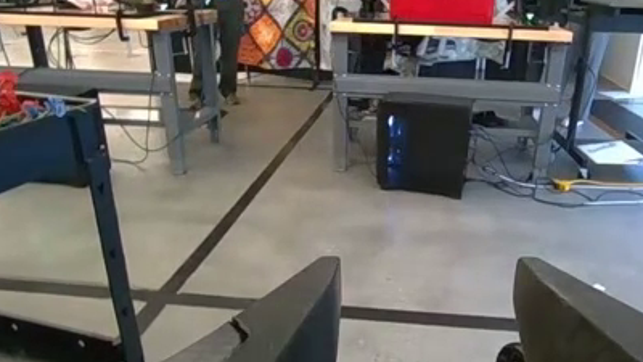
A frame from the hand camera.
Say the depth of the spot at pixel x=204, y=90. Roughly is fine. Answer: roughly 347 cm
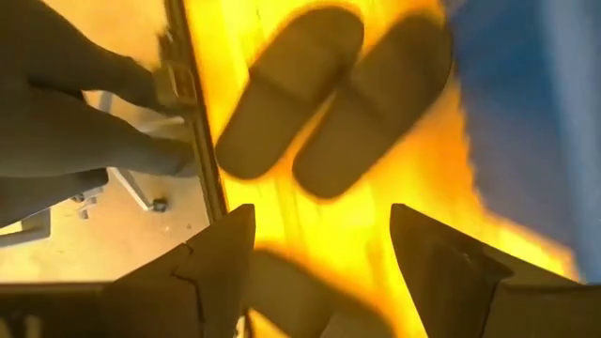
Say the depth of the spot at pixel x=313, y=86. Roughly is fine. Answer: roughly 34 cm
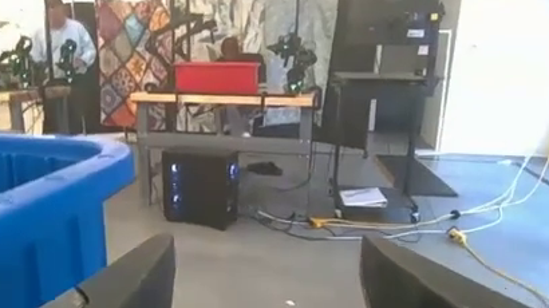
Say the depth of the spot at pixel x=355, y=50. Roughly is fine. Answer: roughly 318 cm
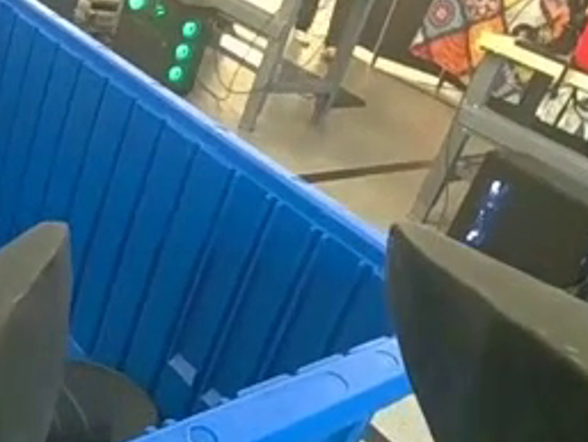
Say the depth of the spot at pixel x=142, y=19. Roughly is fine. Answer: roughly 363 cm
